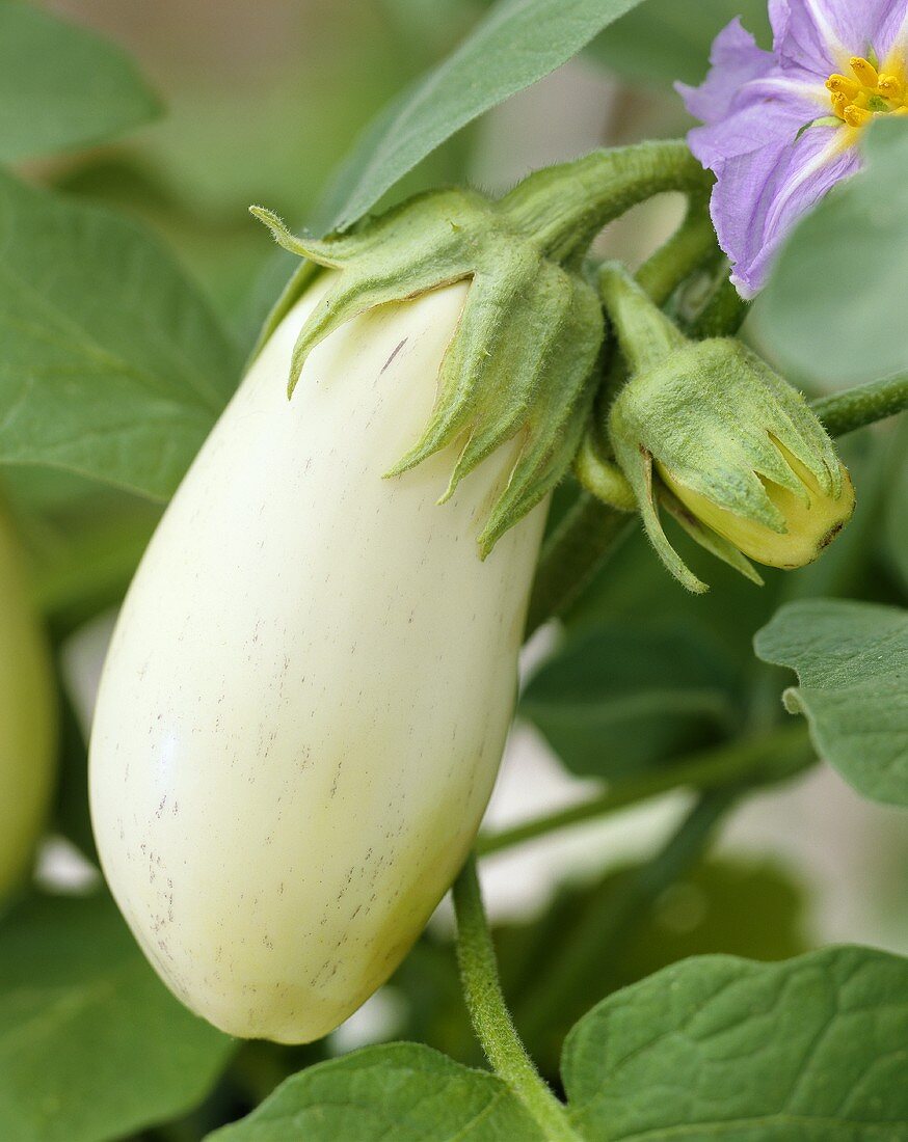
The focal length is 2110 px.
Q: The flower petal at (773, 197) length? I need it in inches.
A: Around 1.1 in.
Q: Estimate the camera's range to the flower petal at (773, 197). I need it in inches.
A: Around 13.6 in.
Q: Give me the width of the white eggplant at (308, 684), please. I need it in inches.
A: Around 2.5 in.
